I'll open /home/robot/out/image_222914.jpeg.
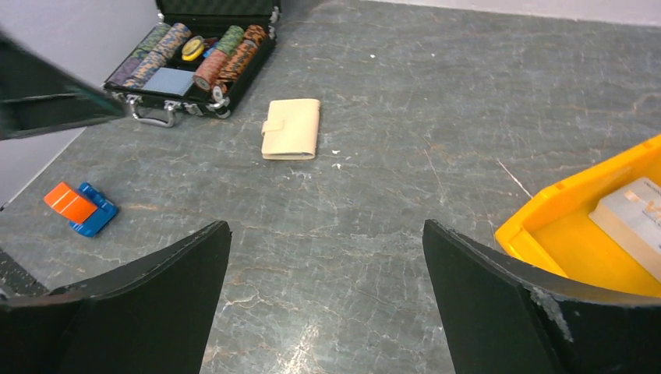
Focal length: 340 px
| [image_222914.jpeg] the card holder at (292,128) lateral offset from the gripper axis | 5.2 cm left |
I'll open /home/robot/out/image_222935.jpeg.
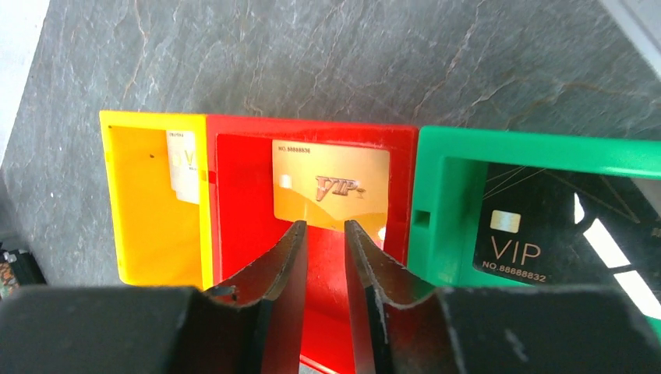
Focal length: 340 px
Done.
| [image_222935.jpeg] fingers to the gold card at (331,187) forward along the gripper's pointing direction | 4.6 cm |
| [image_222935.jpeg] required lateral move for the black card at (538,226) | right |
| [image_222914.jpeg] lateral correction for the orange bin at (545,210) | 20.8 cm right |
